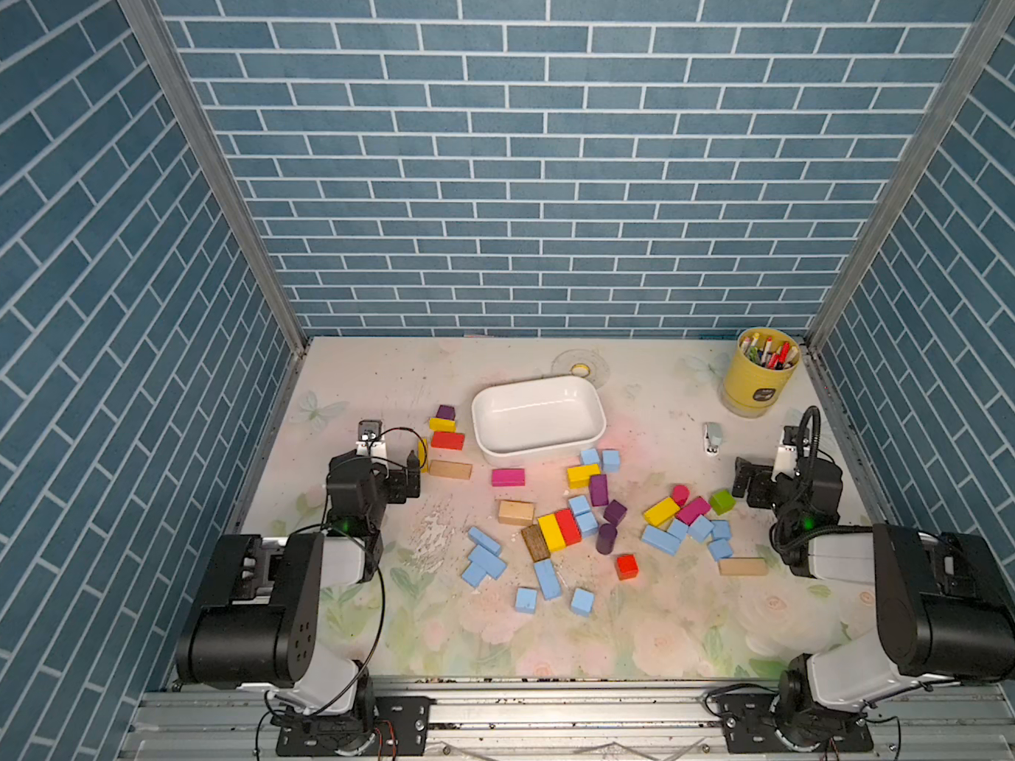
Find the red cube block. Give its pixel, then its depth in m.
(626, 566), 0.906 m
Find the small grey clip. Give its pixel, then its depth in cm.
(713, 437), 102.9 cm
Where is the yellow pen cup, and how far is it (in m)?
(766, 360), 1.068 m
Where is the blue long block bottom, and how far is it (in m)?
(550, 585), 0.875 m
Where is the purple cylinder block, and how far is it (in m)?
(605, 541), 0.918 m
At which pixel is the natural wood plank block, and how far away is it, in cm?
(731, 567), 90.2 cm
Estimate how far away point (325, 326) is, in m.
1.24
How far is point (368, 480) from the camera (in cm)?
74.4
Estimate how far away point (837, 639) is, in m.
0.84
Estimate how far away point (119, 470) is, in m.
0.73
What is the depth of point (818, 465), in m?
0.76
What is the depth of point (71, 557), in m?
0.65
